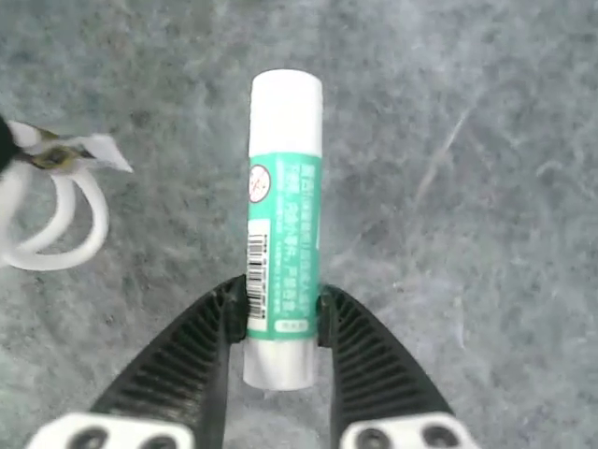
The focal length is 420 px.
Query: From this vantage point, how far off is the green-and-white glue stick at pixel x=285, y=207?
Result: 12.2 centimeters, roughly.
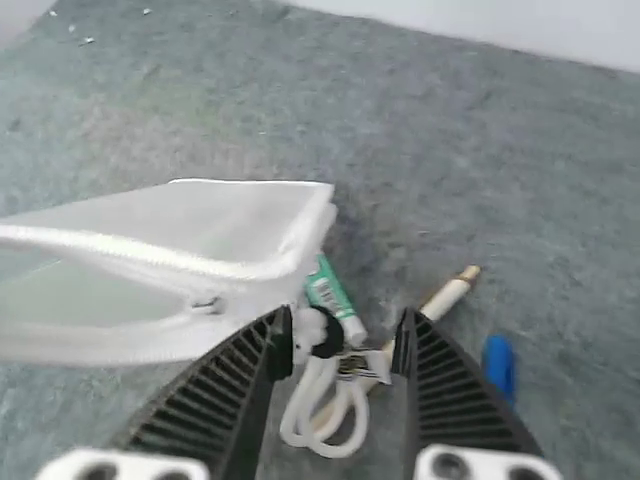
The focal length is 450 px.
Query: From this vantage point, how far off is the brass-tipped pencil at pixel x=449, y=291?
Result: 26.3 centimeters, roughly.
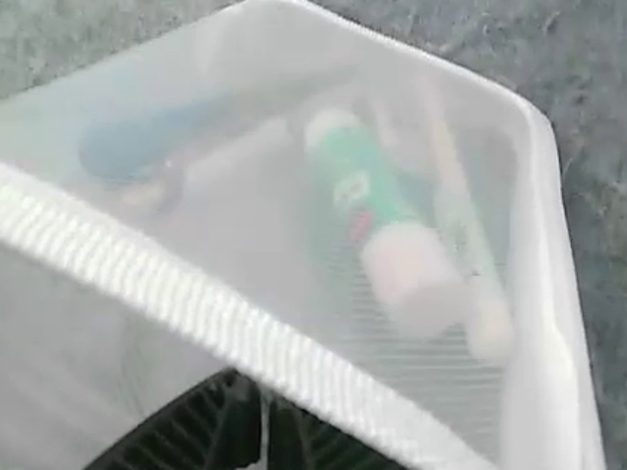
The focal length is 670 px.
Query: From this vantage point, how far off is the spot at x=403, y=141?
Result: 26.1 centimeters, roughly.
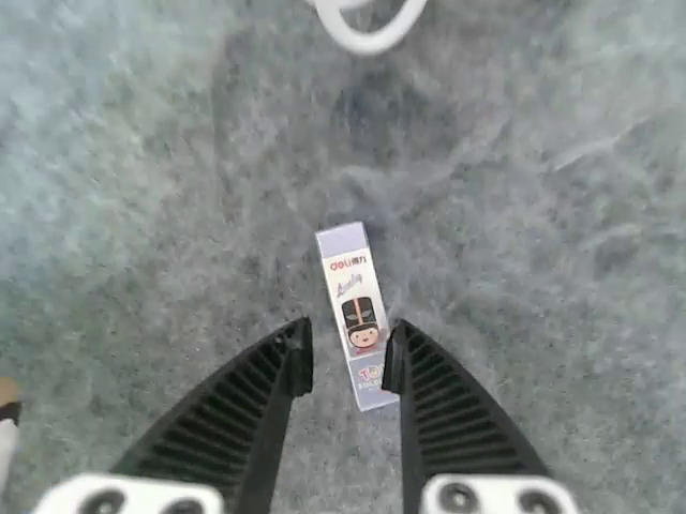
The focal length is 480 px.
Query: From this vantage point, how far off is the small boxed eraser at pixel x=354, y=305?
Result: 15.9 centimeters, roughly.
